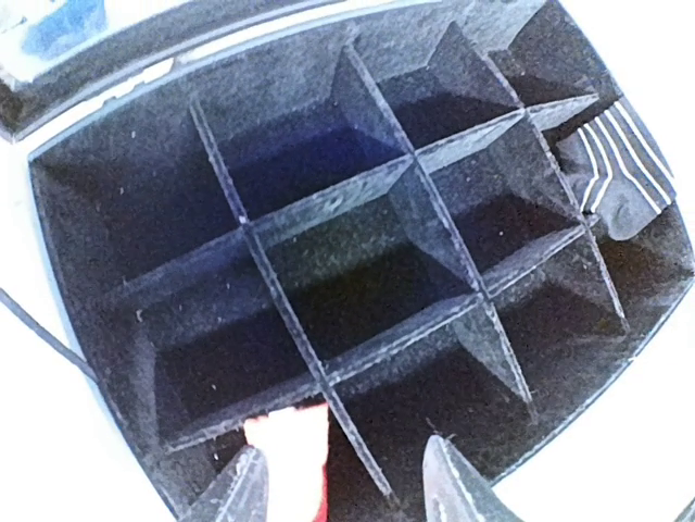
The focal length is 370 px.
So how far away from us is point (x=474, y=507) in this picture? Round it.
Roughly 0.06 meters.
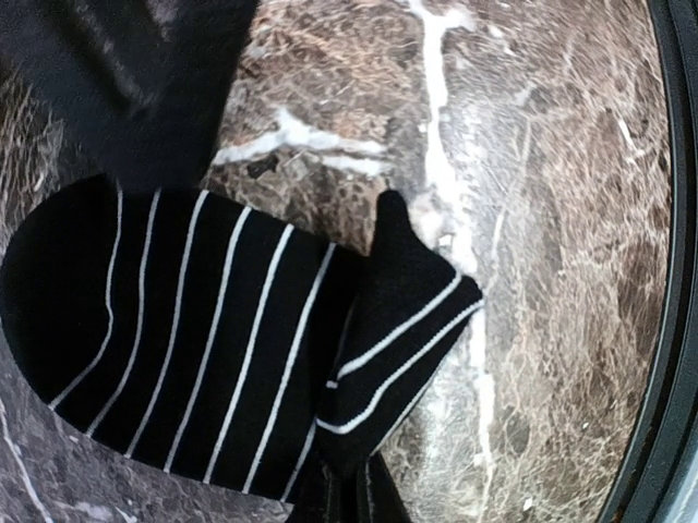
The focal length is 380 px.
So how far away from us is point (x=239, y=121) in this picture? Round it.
Roughly 0.09 meters.
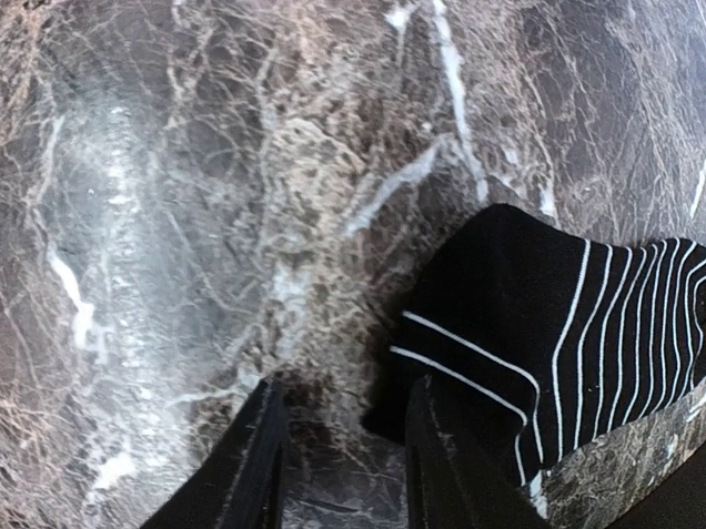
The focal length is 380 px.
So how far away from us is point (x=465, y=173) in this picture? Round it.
Roughly 0.10 meters.
